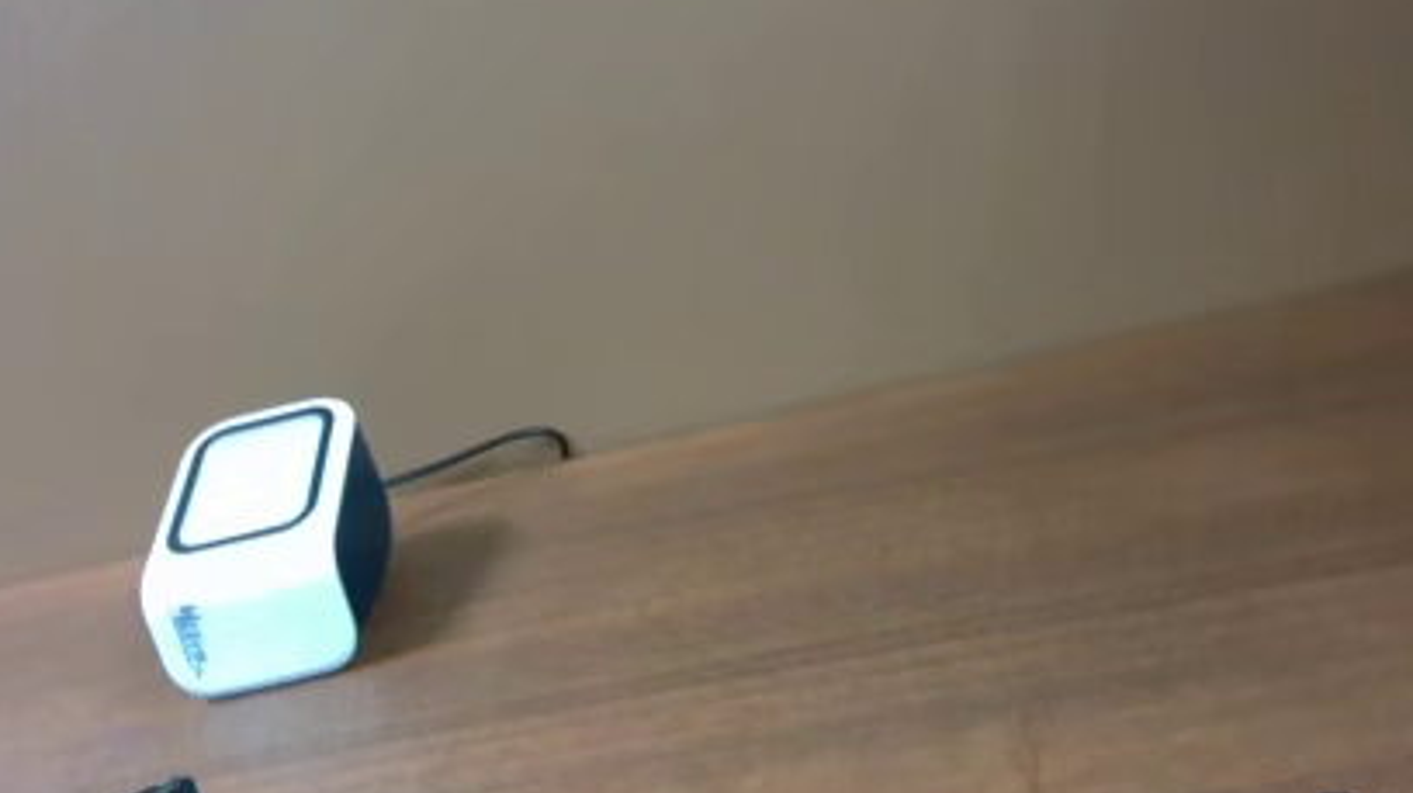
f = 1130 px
**What's the camera depth reading for the white barcode scanner?**
Close to 48.3 centimeters.

**Is the white barcode scanner small enough across to fit a 20 centimeters opening? Reply YES or NO.**
YES

